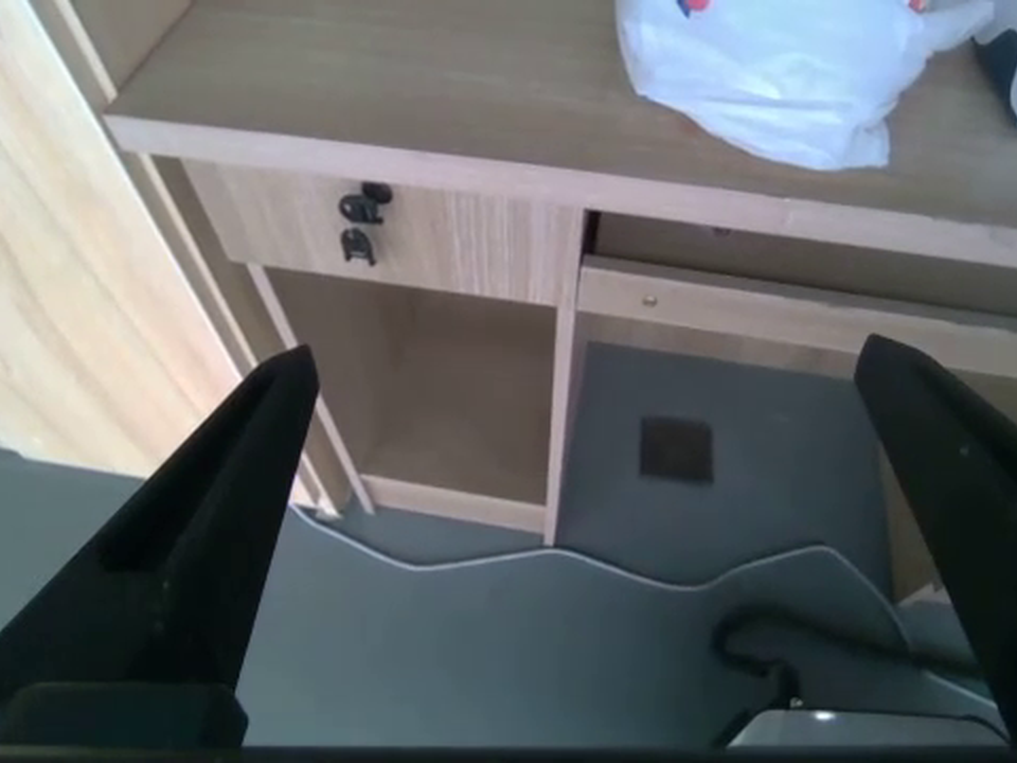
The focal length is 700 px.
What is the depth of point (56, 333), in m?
0.686
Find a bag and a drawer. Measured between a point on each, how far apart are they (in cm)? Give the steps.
Bag: pixel (789, 73), depth: about 34.8 cm
Drawer: pixel (460, 242), depth: about 47.5 cm
Gap across the image: about 18.5 cm
Depth gap = 47.5 - 34.8 = 12.7 cm
Straight-line distance = sqrt(gap across the image^2 + depth gap^2) = sqrt(18.5^2 + 12.7^2) = 22.4 cm
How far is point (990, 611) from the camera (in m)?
0.092
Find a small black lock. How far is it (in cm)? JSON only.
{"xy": [357, 244], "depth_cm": 46.6}
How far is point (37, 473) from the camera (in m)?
1.034
